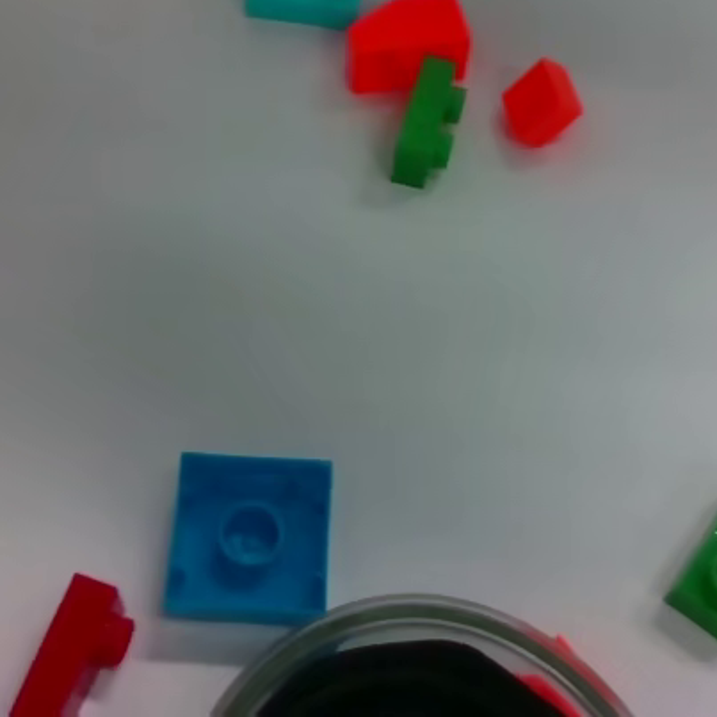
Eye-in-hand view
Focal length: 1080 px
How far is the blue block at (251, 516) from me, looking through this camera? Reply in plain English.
The camera is 21.9 cm from the blue block at (251, 516).
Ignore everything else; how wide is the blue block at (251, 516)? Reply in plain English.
3.1 cm or so.
